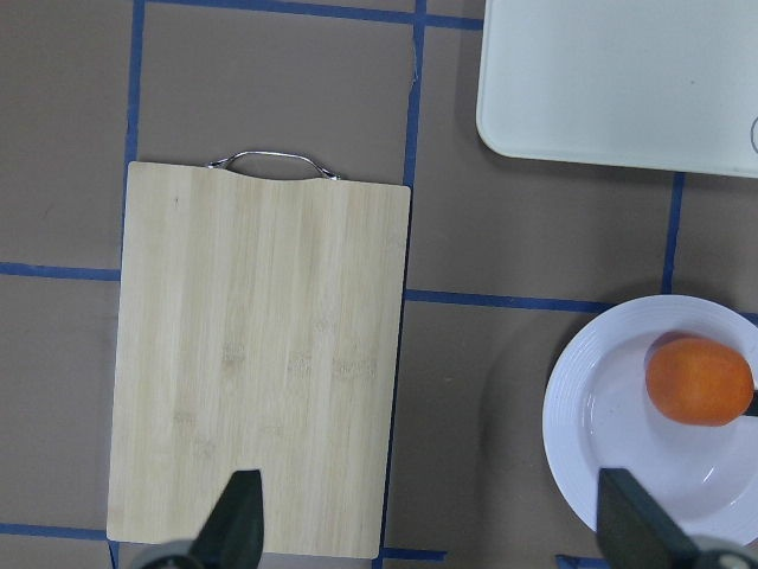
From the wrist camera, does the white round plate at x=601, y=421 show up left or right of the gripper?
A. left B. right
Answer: B
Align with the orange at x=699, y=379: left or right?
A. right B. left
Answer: A
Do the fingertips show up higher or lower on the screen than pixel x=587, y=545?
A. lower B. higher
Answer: B
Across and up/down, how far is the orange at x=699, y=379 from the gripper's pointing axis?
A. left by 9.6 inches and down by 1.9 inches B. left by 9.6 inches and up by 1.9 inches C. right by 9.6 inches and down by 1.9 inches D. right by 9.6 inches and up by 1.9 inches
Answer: C
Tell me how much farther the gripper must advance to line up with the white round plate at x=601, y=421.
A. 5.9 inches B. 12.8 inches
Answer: B
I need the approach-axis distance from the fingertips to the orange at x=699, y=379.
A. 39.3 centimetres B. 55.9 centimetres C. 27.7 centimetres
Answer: C
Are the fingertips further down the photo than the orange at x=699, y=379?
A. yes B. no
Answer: A
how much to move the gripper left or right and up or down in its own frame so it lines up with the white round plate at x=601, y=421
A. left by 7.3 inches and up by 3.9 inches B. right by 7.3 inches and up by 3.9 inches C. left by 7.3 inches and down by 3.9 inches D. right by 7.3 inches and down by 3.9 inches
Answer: D
